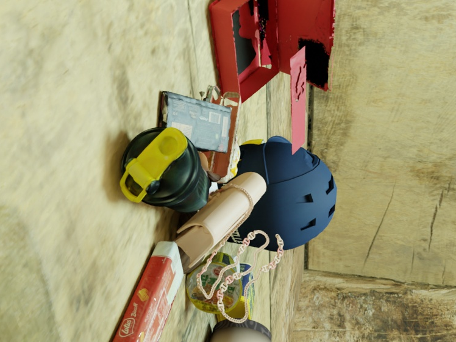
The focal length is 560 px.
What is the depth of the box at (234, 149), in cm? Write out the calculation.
Endpoints: (226, 91), (218, 183)
True span ~ 16.7 cm
Span in the image = sqrt((226 - 218)**2 + (183 - 91)**2) = 92 px
Depth = focal length * true span / span in the image = 560 * 16.7 / 92 = 101.7 cm
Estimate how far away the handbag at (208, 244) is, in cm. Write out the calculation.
Endpoints: (242, 173), (241, 323)
True span ~ 24.0 cm
Span in the image = sqrt((242 - 241)**2 + (323 - 173)**2) = 150 px
Depth = focal length * true span / span in the image = 560 * 24.0 / 150 = 89.6 cm
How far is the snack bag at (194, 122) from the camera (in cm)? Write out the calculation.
Endpoints: (159, 114), (229, 132)
True span ~ 10.8 cm
Span in the image = sqrt((229 - 159)**2 + (132 - 114)**2) = 72 px
Depth = focal length * true span / span in the image = 560 * 10.8 / 72 = 84.0 cm
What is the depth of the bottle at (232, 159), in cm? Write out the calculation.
Endpoints: (236, 135), (216, 182)
True span ~ 9.7 cm
Span in the image = sqrt((236 - 216)**2 + (182 - 135)**2) = 51 px
Depth = focal length * true span / span in the image = 560 * 9.7 / 51 = 106.5 cm
